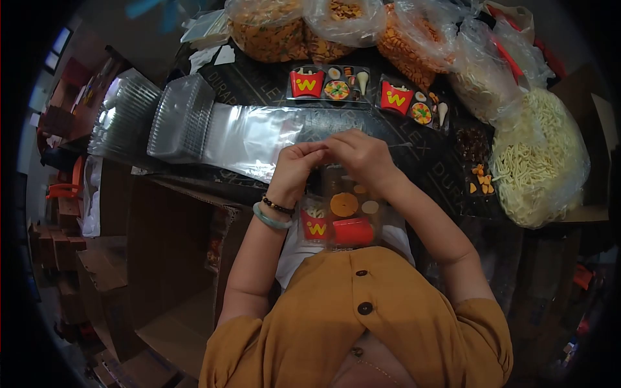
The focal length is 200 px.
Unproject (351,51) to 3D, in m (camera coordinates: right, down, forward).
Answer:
(0.083, -0.377, 0.424)

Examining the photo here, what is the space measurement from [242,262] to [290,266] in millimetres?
184

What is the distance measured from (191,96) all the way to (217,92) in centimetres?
13.2

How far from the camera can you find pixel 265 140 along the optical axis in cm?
42.0

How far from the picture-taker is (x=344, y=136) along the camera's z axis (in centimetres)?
29.4

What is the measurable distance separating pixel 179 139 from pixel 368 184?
1.255ft

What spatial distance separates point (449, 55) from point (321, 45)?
32.3cm

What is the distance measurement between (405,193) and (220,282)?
1.345 ft

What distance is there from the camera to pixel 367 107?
0.427 metres

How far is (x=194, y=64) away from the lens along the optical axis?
45.1 cm

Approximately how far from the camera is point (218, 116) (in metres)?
0.437

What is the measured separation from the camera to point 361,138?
0.288 meters

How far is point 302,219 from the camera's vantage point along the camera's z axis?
18.32 inches

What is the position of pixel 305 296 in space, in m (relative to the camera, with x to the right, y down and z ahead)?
(-0.021, 0.146, 0.257)

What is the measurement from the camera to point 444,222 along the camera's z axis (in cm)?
28.6

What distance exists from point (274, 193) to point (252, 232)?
7.7 cm

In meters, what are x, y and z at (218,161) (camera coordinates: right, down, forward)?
(-0.240, -0.077, 0.420)

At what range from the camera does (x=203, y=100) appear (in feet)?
1.263
